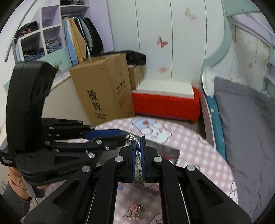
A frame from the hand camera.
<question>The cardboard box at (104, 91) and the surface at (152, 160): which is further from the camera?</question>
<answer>the cardboard box at (104, 91)</answer>
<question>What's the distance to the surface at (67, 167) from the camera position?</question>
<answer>That's 6.2 centimeters.</answer>
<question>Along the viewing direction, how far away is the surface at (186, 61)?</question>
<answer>104.7 centimeters or so.</answer>
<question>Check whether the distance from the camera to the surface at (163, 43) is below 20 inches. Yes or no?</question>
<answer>No</answer>
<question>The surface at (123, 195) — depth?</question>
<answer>Somewhere near 18.1 centimeters.</answer>
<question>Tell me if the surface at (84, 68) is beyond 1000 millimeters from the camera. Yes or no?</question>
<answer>No</answer>
